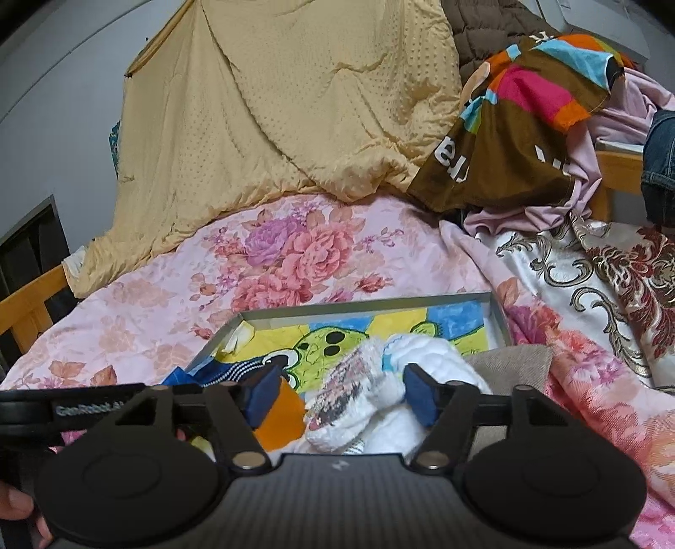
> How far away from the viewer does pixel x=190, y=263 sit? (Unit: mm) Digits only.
620
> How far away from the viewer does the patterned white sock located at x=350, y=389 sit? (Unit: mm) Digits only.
174
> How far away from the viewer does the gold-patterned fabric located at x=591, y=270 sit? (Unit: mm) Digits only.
264
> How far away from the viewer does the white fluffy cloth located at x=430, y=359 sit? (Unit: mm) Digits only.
167
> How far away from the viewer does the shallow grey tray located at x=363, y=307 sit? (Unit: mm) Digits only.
402
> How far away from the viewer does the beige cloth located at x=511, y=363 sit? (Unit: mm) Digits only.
147
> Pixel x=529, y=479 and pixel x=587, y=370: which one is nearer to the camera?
pixel x=529, y=479
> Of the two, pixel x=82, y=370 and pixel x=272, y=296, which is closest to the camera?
pixel x=82, y=370
